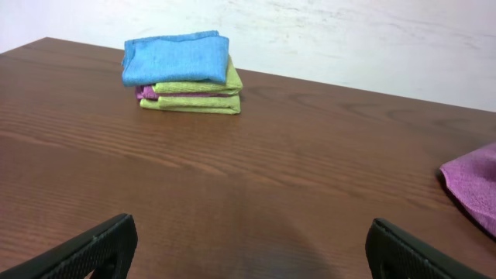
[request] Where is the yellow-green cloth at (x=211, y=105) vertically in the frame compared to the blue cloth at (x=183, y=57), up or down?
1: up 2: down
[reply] 2
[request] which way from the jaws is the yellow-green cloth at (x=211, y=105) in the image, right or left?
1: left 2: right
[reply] 1
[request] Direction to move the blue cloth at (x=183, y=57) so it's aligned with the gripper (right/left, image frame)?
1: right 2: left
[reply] 1
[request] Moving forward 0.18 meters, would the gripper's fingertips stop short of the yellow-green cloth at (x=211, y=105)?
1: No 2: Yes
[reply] 2
